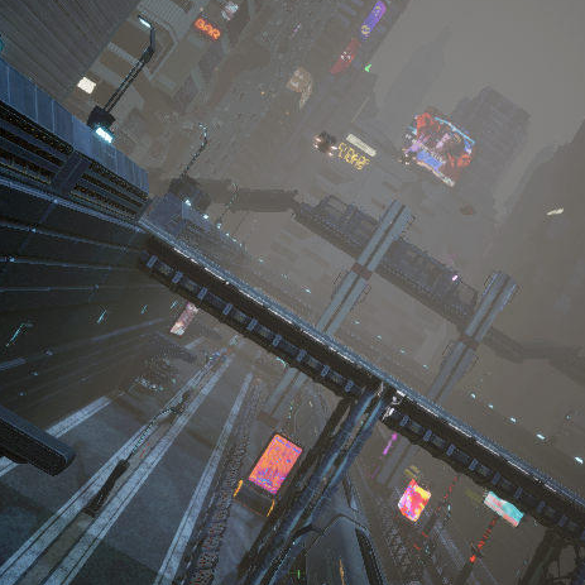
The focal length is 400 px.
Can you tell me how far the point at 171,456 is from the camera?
27779 millimetres

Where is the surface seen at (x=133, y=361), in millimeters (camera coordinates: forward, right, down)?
(31542, -11528, 4953)

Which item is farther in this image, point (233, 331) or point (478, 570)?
point (233, 331)

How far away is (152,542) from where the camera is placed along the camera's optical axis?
2029 cm

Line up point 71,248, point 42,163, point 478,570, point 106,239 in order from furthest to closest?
point 478,570 > point 106,239 > point 71,248 > point 42,163

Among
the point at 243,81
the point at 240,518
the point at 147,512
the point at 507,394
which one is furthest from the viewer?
the point at 507,394

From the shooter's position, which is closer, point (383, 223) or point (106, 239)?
point (106, 239)

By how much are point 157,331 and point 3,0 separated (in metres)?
21.2

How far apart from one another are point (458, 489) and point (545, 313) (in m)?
40.4

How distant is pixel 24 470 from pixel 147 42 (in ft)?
142

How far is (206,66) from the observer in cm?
4959

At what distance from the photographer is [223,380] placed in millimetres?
48233

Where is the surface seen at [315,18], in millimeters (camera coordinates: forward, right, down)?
(63933, 3885, -45675)

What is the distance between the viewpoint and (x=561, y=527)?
19.7 m

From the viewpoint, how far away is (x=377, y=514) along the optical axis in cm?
3802

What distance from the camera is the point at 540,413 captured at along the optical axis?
70.4m

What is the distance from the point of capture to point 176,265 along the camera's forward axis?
754 inches

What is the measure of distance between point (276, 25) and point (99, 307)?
5978 cm

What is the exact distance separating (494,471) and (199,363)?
36.1m

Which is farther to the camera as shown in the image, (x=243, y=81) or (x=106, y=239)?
(x=243, y=81)

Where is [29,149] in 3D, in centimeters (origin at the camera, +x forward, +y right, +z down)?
(1032, -636, -354)

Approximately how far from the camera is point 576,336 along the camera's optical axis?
7073 cm

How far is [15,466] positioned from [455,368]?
123 ft
